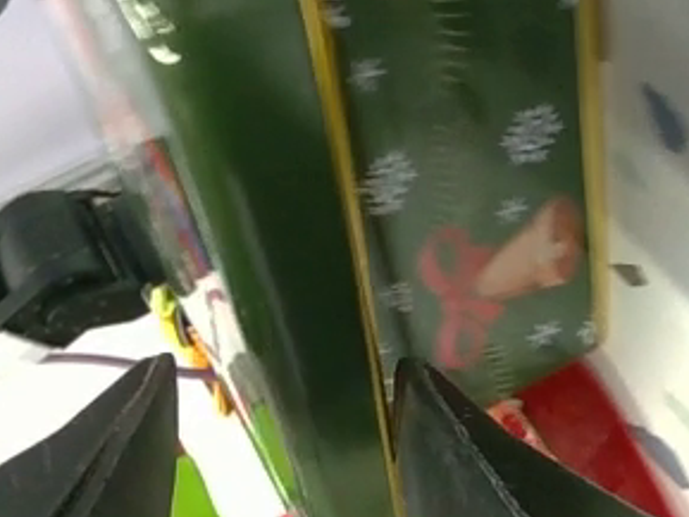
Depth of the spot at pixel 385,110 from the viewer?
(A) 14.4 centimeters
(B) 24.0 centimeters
A
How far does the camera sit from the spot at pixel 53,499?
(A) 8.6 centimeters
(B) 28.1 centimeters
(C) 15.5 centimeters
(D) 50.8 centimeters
A
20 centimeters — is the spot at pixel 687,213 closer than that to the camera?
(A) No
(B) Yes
B
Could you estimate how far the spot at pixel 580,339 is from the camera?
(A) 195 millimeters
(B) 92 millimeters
A
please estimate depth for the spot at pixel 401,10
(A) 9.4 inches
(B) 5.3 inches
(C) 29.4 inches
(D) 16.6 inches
B
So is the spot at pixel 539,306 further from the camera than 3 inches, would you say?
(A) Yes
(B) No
A
